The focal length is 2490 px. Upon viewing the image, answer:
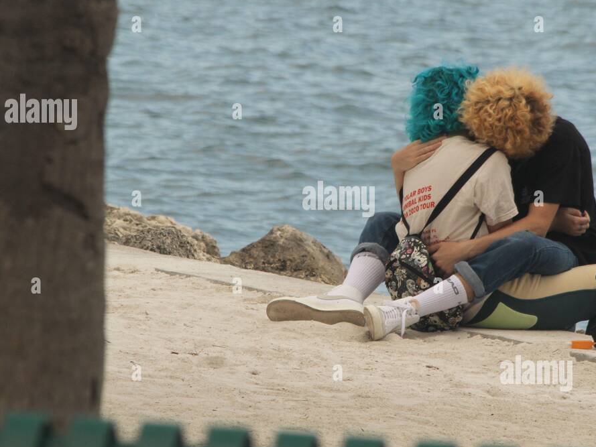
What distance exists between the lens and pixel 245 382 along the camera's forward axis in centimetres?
1038

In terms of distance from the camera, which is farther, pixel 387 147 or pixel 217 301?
pixel 387 147

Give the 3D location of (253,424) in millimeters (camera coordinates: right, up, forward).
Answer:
(-161, -730, 9056)

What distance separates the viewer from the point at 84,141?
5826mm

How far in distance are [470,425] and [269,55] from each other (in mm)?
34862

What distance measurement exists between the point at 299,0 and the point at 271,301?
133 ft

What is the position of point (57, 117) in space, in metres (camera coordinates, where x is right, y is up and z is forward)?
(-0.55, 0.24, 5.75)

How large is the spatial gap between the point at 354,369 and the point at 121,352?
1092 millimetres

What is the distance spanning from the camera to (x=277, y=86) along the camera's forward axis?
39704 millimetres

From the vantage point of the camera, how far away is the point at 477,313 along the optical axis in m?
12.5

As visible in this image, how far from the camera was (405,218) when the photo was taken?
1253 centimetres

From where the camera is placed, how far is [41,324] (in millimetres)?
5748

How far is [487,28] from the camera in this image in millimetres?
49175

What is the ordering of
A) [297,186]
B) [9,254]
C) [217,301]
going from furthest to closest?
[297,186]
[217,301]
[9,254]

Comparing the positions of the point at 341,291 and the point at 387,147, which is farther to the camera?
the point at 387,147

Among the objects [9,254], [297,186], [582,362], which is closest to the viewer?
[9,254]

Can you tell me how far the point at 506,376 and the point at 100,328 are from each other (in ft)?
16.7

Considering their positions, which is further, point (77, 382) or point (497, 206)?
point (497, 206)

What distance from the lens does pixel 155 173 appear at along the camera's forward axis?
30.0 meters

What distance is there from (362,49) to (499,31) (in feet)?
15.3

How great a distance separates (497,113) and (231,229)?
13.3m

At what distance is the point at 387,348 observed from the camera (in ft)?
38.6

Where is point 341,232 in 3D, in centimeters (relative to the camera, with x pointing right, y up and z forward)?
(43, -9, 2484)
